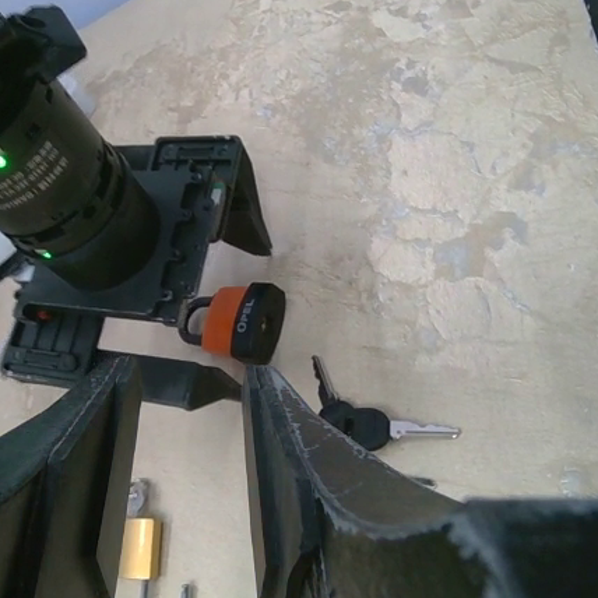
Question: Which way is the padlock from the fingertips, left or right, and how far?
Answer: 0.9 inches right

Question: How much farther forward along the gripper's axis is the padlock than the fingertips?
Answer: 5.3 inches

